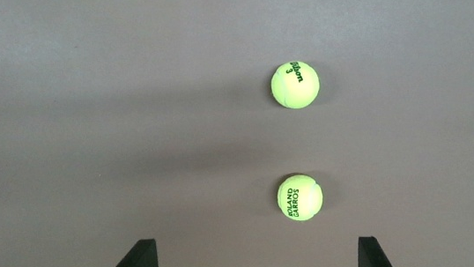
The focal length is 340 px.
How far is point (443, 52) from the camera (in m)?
0.518
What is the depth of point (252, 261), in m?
0.580
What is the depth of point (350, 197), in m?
0.562
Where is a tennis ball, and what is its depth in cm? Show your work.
Location: (294, 83)
Edge pixels: (271, 84), (319, 84)
Apparent size = 319 − 271 = 48 px
True size ≈ 6.6 cm
Depth = focal length × true size ÷ apparent size = 340 × 6.6 ÷ 48 = 46.8 cm
